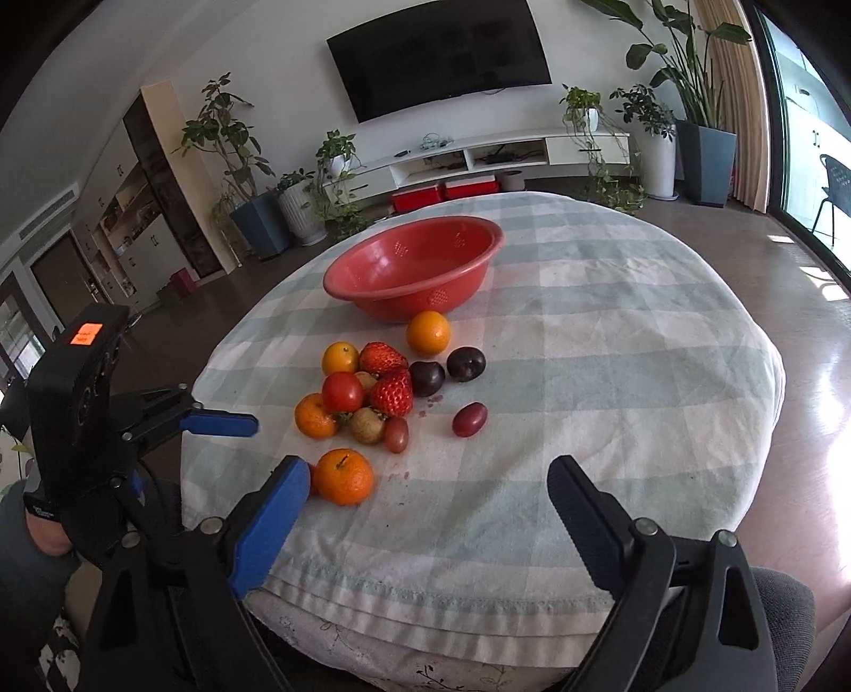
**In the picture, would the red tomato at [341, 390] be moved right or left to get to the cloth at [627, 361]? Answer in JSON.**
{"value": "right"}

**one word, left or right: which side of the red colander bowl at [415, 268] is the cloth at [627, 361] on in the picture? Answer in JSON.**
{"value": "right"}

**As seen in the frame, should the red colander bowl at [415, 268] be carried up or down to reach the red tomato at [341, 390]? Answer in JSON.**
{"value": "down"}

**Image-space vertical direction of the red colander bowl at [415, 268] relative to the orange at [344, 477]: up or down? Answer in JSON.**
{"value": "up"}

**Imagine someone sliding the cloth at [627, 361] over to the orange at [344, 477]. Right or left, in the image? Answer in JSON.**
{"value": "left"}

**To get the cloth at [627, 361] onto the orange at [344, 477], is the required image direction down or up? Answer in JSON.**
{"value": "down"}

